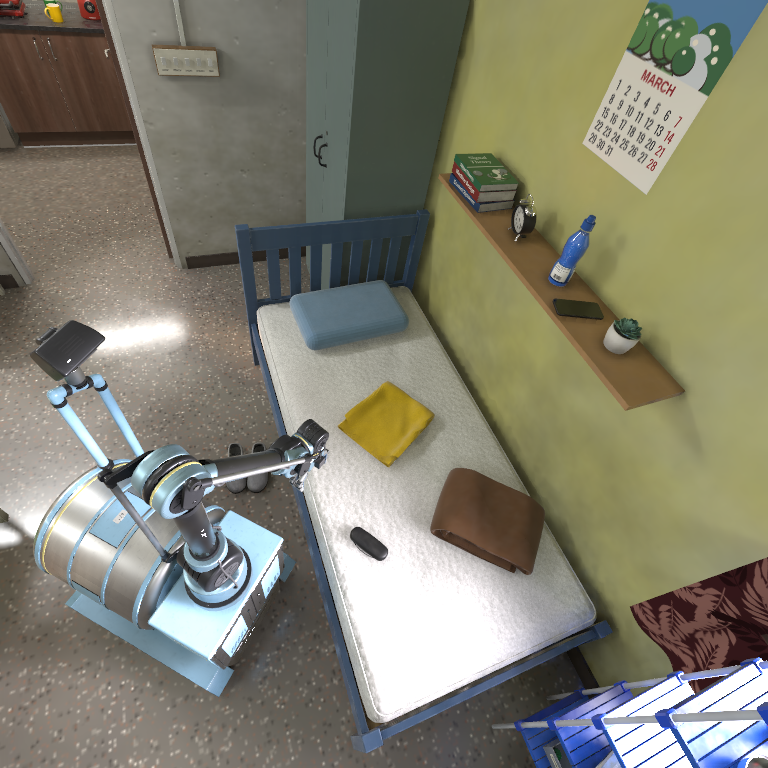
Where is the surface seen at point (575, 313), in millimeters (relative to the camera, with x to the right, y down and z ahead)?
(586, -216, 1365)

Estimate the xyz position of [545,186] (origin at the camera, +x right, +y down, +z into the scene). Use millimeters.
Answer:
(570, -697, 1574)

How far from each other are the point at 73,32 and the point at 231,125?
2021mm

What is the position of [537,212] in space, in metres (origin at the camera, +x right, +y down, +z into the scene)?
(0.563, -0.629, 1.636)

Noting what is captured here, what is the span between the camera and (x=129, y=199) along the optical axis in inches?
142.31

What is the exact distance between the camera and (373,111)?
1925 mm

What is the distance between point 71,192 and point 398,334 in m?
3.118

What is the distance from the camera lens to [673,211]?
3.842 ft

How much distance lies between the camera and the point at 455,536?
66.10 inches

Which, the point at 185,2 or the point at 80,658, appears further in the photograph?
the point at 185,2

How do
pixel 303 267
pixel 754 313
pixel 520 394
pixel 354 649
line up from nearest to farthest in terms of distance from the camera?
1. pixel 754 313
2. pixel 354 649
3. pixel 520 394
4. pixel 303 267

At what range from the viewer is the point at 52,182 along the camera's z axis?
361.3 cm

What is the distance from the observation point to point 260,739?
1671mm

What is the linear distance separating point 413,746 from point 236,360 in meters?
2.122

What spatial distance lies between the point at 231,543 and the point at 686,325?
1.396 metres

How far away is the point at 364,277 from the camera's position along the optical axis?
8.690 ft

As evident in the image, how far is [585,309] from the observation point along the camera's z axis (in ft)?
4.542

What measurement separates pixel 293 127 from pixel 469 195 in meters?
1.599

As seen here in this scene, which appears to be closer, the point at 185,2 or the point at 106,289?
the point at 185,2

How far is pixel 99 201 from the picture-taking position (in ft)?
11.629

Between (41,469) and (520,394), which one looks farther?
(41,469)

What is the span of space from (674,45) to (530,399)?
1.206m

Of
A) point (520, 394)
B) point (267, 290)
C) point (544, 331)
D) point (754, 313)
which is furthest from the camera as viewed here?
point (267, 290)
